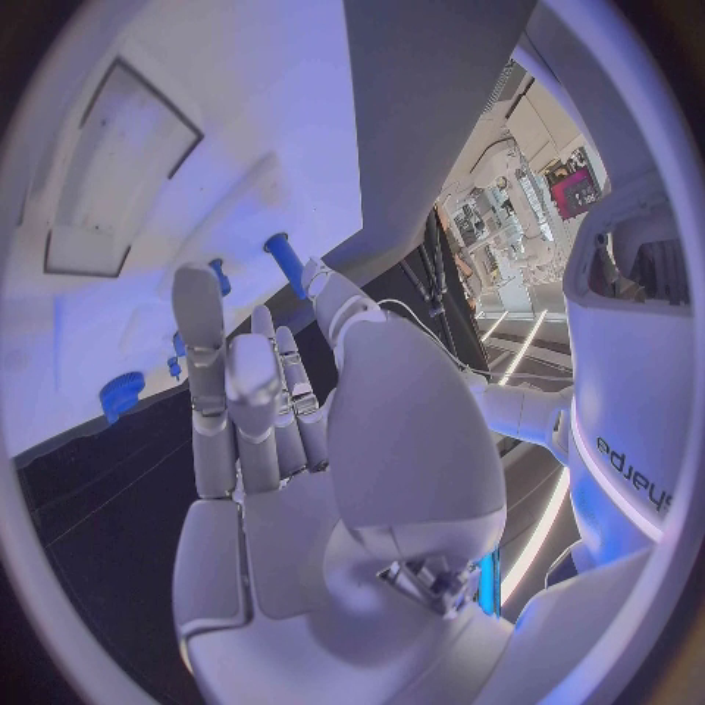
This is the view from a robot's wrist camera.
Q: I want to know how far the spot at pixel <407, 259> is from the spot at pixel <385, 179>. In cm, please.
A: The real-world distance between the spot at pixel <407, 259> and the spot at pixel <385, 179> is approximately 53.7 cm.
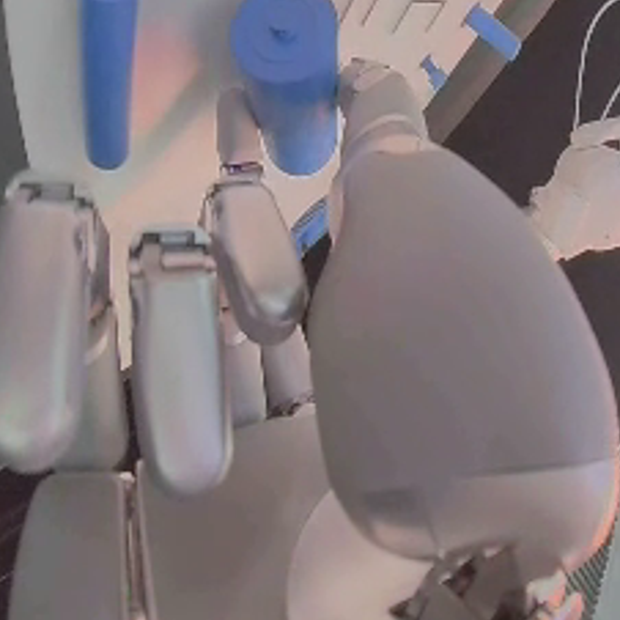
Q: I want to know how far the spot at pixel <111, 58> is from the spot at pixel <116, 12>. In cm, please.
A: The real-world distance between the spot at pixel <111, 58> and the spot at pixel <116, 12> is approximately 1.1 cm.
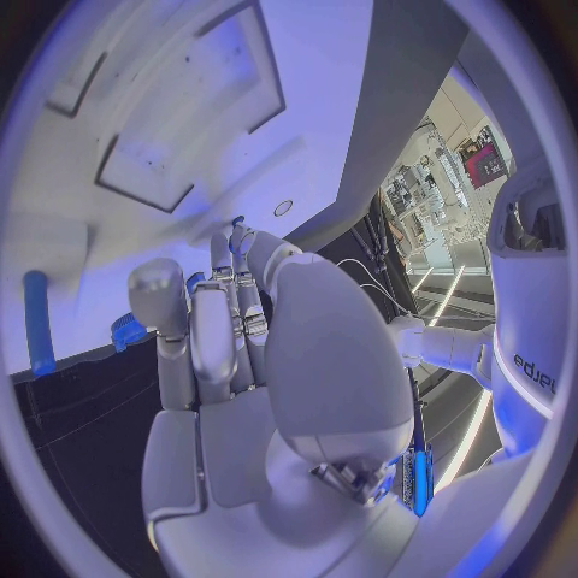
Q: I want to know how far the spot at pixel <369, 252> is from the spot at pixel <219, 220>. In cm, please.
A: The real-world distance between the spot at pixel <369, 252> and the spot at pixel <219, 220> is approximately 66.2 cm.
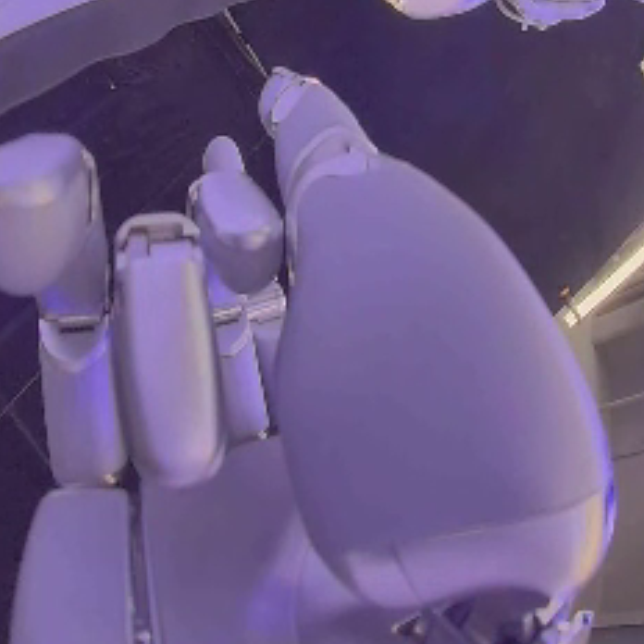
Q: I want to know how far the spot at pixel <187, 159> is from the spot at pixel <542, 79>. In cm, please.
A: The real-world distance between the spot at pixel <187, 159> and the spot at pixel <542, 79> is approximately 94.7 cm.
